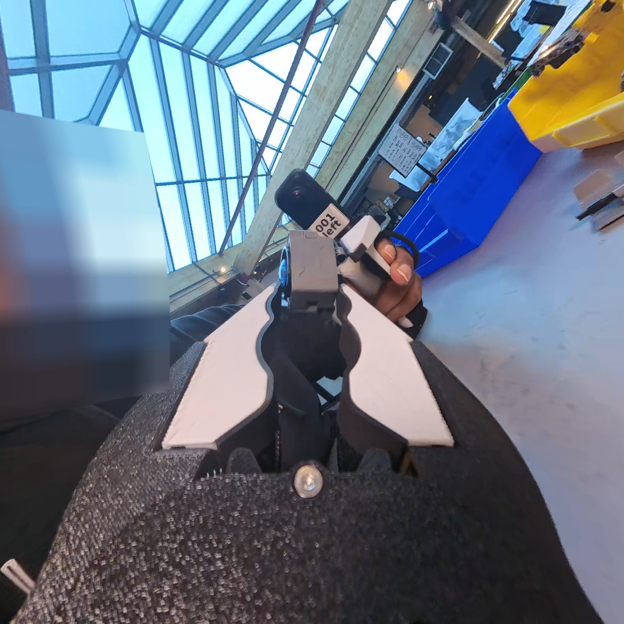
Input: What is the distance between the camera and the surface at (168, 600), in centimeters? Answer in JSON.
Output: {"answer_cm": 3.8}
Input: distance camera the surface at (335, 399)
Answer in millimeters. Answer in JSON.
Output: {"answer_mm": 524}
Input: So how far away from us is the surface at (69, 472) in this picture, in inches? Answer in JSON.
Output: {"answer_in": 8.1}
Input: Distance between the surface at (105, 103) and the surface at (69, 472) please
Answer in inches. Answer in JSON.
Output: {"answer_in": 212.8}
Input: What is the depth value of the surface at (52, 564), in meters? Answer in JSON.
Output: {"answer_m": 0.044}
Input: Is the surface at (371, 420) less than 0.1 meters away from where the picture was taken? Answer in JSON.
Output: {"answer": true}
